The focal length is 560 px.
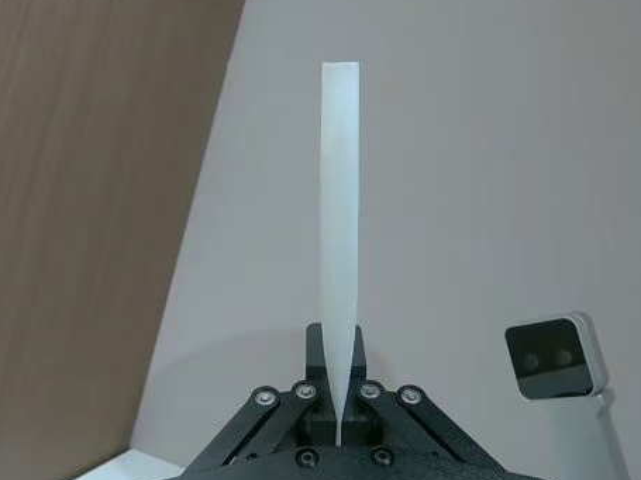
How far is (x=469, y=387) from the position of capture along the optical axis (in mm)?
695

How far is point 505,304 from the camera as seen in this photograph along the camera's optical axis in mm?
684

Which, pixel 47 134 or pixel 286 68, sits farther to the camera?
pixel 286 68

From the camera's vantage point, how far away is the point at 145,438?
79.0cm

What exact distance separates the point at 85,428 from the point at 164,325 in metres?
0.171

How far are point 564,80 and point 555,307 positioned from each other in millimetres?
276

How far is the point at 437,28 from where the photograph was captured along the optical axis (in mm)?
716

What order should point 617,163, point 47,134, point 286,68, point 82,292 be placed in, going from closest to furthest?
point 47,134, point 82,292, point 617,163, point 286,68

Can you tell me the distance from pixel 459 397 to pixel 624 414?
183 mm

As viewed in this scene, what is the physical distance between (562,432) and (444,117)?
48.6cm

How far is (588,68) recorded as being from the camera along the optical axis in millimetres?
667

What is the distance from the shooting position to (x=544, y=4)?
68.2cm

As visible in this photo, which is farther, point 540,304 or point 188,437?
point 188,437

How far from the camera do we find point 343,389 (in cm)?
16.2

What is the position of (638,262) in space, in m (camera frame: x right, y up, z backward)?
(0.367, -0.026, -0.642)

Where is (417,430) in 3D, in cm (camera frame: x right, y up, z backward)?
(2.6, -5.1, -15.0)

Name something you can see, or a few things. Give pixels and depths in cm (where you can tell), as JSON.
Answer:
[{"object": "stand", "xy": [610, 459], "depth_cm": 29.0}, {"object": "straw", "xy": [341, 245]}]

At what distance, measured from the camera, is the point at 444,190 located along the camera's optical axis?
70.9 centimetres
